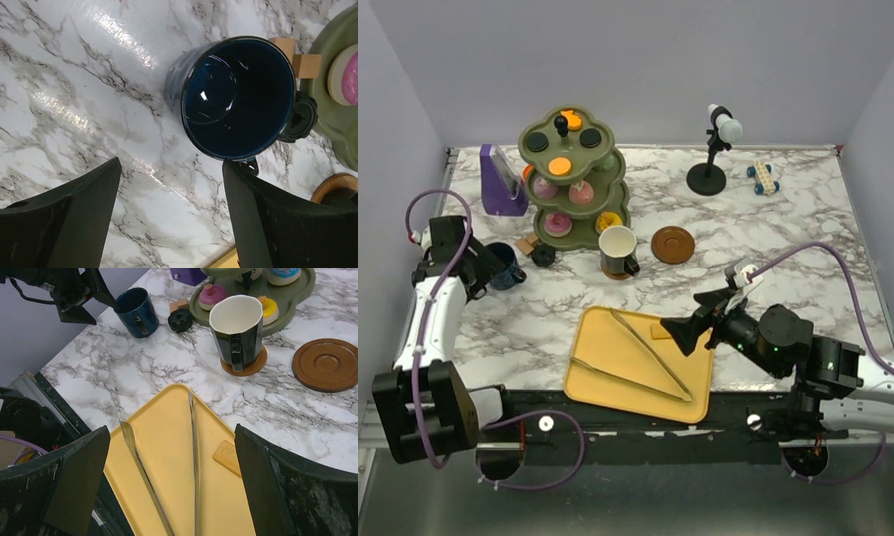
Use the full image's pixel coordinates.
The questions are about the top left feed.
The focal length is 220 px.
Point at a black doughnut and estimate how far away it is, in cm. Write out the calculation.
Location: (302, 114)
Opposite edges: (292, 142), (310, 97)
Apparent span = √((310 − 292)² + (142 − 97)²) = 48 px
True span ≈ 5.3 cm
Distance from the camera = focal length × true span / apparent span = 220 × 5.3 / 48 = 24.3 cm
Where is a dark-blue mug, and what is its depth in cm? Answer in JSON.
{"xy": [240, 94], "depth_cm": 22.6}
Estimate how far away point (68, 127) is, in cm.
21.2
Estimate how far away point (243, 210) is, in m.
0.102
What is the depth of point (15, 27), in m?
0.178
